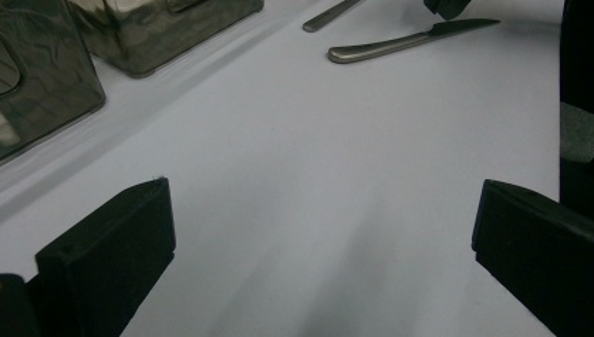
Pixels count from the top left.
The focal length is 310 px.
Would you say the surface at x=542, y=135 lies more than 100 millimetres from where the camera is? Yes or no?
Yes.
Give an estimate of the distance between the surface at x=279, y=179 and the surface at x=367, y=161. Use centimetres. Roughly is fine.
It comes to 6 centimetres.
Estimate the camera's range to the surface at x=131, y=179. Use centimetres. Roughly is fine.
The camera is 16 centimetres from the surface at x=131, y=179.
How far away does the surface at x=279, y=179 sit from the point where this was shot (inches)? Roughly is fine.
It's roughly 7 inches from the lens.
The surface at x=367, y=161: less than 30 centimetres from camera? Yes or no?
Yes.
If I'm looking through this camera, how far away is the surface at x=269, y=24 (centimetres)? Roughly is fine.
Looks like 28 centimetres.
